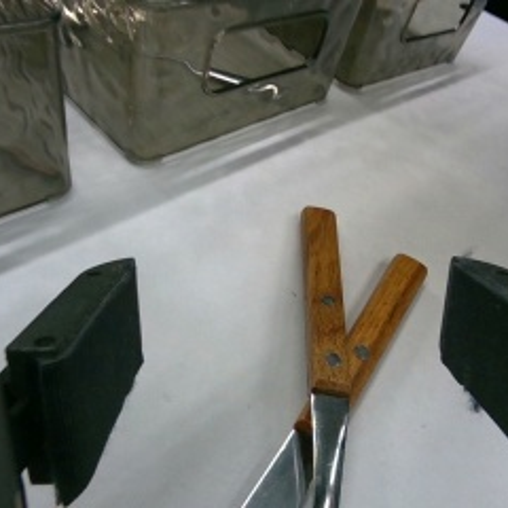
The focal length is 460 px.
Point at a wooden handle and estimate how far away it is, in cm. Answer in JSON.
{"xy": [327, 327], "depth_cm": 16.0}
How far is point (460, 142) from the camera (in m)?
0.302
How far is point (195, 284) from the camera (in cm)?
18.2
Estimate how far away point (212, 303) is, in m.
0.178
